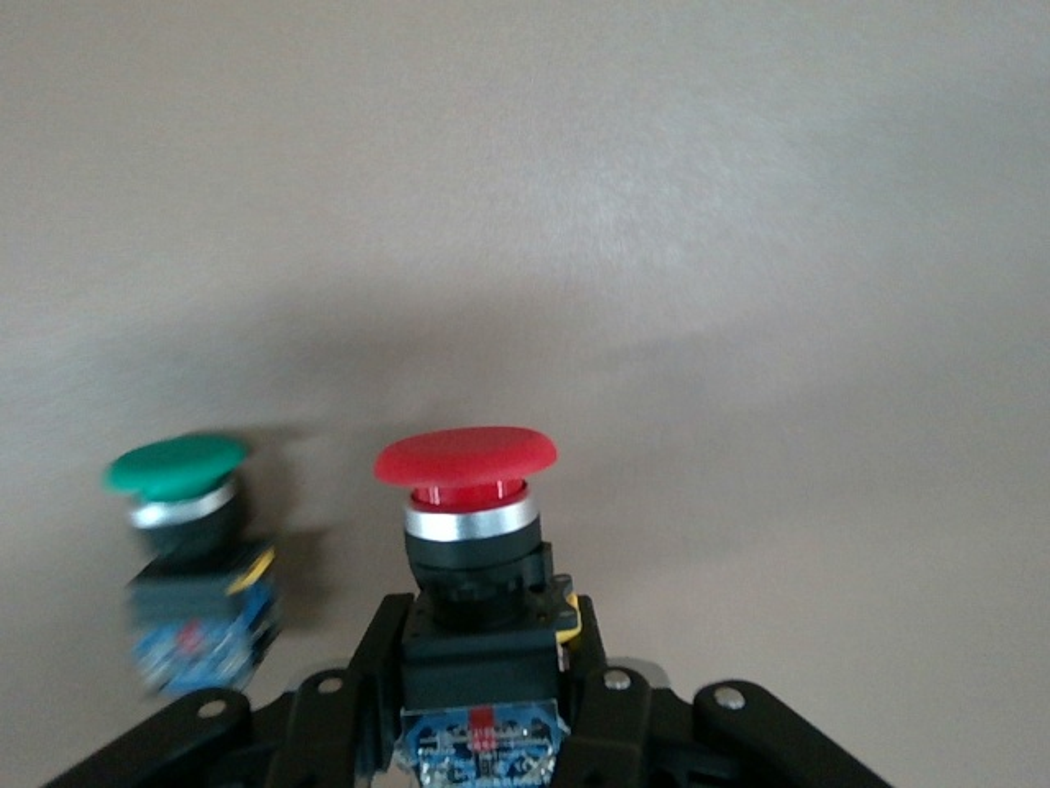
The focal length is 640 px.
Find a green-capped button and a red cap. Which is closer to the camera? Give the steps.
Green-capped button: at (181, 493), depth ~ 19.7 cm
Red cap: at (466, 455), depth ~ 13.7 cm
Comparison: 13.7 < 19.7
Closer to the camera: red cap
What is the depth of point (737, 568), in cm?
23.0
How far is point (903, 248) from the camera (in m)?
0.209
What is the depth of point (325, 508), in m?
0.223
